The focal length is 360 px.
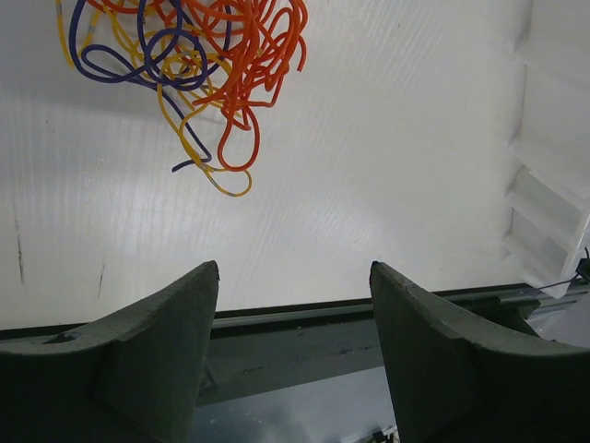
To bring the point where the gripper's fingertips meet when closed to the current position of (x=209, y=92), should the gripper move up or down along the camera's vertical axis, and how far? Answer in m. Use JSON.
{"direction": "up", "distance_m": 0.077}

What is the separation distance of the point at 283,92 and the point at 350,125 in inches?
1.99

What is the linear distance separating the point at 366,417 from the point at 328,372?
350mm

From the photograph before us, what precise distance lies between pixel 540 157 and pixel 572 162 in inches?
1.25

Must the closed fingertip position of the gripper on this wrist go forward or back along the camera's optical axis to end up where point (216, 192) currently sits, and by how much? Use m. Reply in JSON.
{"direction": "forward", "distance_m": 0.064}

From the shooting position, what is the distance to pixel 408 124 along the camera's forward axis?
0.235 metres

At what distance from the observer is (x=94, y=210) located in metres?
0.191

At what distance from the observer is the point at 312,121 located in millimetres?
205

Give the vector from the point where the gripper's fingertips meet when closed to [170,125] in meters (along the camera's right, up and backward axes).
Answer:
(-0.060, 0.066, -0.026)

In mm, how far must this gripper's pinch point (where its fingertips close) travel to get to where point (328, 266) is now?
167

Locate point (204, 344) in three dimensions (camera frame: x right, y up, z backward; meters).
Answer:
(-0.033, -0.041, -0.126)

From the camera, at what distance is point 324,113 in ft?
0.671

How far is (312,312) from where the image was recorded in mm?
360

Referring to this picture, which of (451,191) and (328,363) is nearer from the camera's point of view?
(451,191)

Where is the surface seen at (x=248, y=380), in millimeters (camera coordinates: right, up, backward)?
(-54, -170, -400)

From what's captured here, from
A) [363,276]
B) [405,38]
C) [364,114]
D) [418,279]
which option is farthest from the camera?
[418,279]

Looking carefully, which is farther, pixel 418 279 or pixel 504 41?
pixel 418 279

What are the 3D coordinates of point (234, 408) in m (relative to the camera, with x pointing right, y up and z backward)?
(-0.077, -0.222, -0.442)

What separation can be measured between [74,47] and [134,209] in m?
0.099

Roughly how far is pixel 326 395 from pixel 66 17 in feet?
1.780

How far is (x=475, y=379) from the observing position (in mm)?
62

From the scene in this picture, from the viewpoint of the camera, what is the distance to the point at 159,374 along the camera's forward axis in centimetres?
8.7

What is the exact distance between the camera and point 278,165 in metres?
0.217

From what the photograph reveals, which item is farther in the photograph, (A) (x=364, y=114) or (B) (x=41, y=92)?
(A) (x=364, y=114)

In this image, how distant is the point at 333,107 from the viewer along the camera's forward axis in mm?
204

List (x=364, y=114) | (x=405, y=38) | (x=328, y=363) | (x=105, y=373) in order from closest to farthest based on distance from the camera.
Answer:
(x=105, y=373)
(x=405, y=38)
(x=364, y=114)
(x=328, y=363)

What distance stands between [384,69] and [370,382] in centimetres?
51.6
